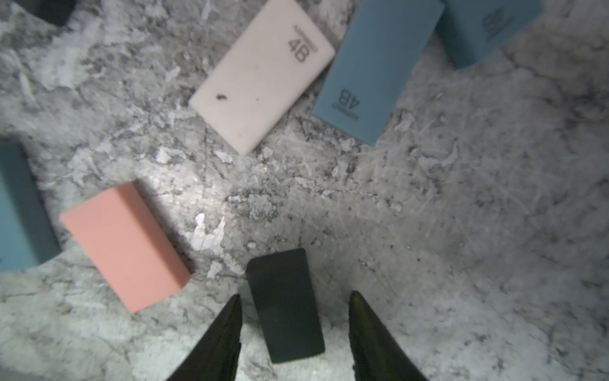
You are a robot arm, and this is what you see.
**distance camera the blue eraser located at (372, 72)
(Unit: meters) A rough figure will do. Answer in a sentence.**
The blue eraser located at (372, 72) lies at roughly 0.07 meters from the camera.

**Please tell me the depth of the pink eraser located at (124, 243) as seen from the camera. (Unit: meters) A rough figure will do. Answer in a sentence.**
From the viewpoint of this photo, the pink eraser located at (124, 243) is 0.08 meters away.

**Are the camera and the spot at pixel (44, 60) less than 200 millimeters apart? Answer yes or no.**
Yes.

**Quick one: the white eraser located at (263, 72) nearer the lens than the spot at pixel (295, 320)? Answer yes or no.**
Yes.

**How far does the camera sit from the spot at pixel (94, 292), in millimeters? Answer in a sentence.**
The spot at pixel (94, 292) is at a depth of 94 millimeters.

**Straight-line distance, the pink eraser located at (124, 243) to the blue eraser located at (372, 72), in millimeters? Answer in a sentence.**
The pink eraser located at (124, 243) and the blue eraser located at (372, 72) sit about 105 millimeters from each other.

